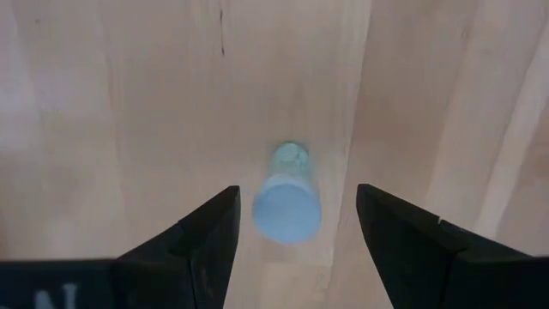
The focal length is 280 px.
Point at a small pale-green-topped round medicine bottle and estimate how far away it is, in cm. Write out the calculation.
Location: (287, 199)
Edges: (259, 192), (317, 192)
Size in pixels = 317 - 259 = 58 px
Real size ≈ 2.3 cm
Depth = focal length * real size / size in pixels = 280 * 2.3 / 58 = 11.1 cm
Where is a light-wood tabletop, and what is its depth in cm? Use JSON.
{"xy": [112, 102], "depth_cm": 16.5}
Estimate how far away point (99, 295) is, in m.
0.036
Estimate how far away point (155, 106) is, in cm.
16.3
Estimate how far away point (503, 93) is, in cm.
14.2
